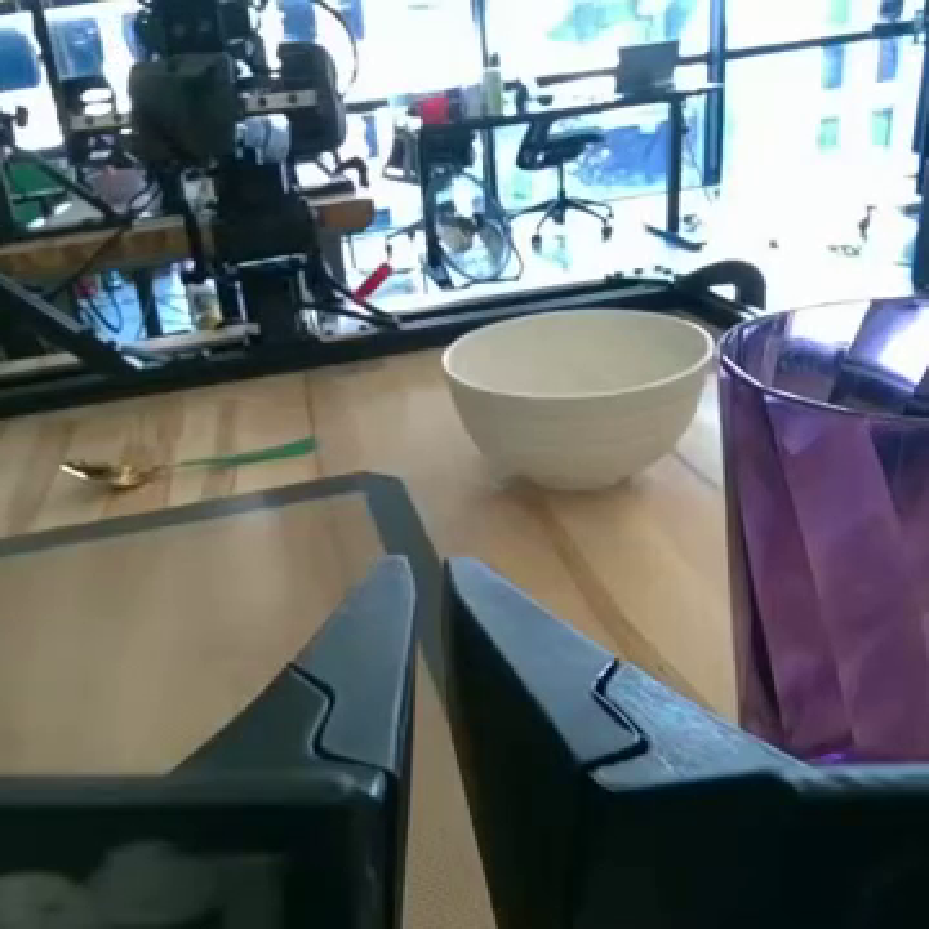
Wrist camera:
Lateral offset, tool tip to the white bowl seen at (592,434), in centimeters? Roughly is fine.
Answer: 11 cm to the right.
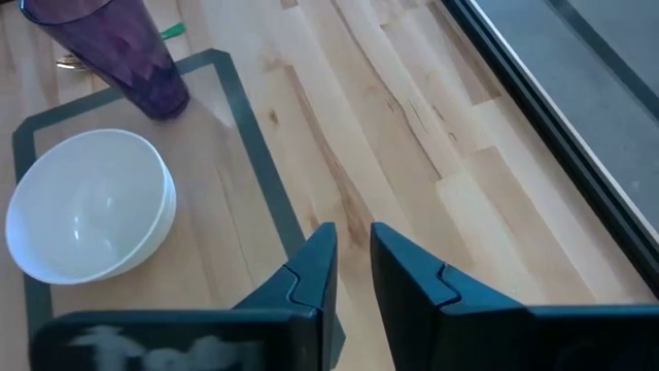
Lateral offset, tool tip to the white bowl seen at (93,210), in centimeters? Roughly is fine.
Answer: 26 cm to the left.
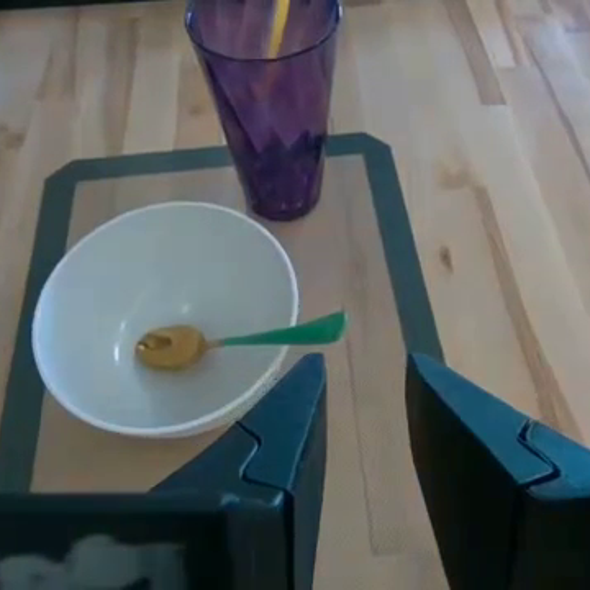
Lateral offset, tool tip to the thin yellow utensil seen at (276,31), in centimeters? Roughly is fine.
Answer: 4 cm to the left.
